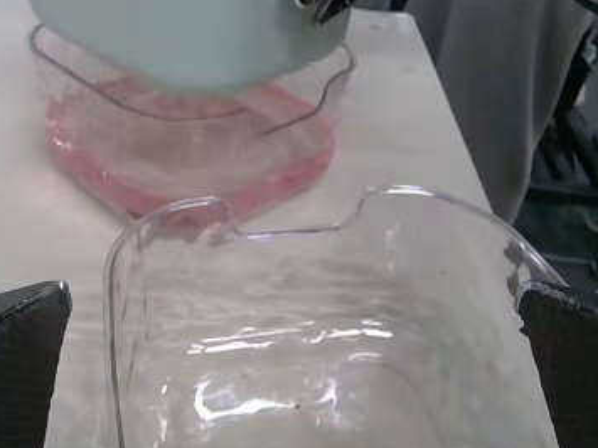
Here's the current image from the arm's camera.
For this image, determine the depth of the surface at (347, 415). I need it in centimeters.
27 centimeters.
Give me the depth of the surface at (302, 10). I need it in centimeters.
30 centimeters.
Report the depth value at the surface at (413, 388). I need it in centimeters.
28 centimeters.
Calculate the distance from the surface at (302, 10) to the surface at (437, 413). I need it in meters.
0.18 meters.
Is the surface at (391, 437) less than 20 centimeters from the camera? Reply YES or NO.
NO.
